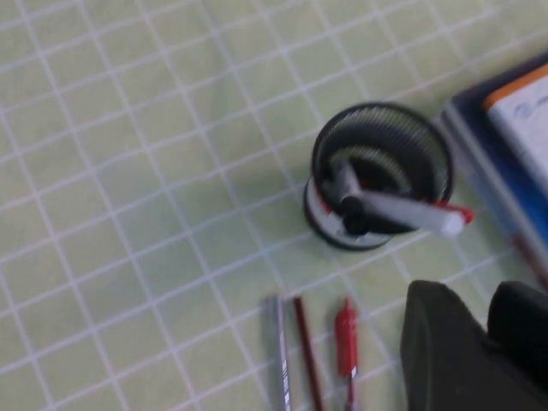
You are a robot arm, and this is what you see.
Tell me how far into the scene point x=504, y=346 sits, measured from the camera. In centimetres, please. Return JSON.

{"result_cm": 10.8}

Okay, how far behind point x=446, y=327 does point x=299, y=157 sit, in centimetres? Return JSON.

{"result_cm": 34.1}

the depth at point x=37, y=35, in centimetres? Return JSON.

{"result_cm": 45.3}

For this image, determine the depth of point x=399, y=56. In centimetres, please. Return JSON.

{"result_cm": 45.6}

Depth of point x=16, y=142 from the viewer, in centimetres? Return JSON.

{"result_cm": 42.8}

How far does point x=201, y=82 lie from the point of view of this shot, in centimetres? Return JSON.

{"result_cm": 44.6}

Calculate the distance from point x=299, y=157 to point x=446, y=327. In centimetres, please. Return JSON.

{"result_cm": 34.7}

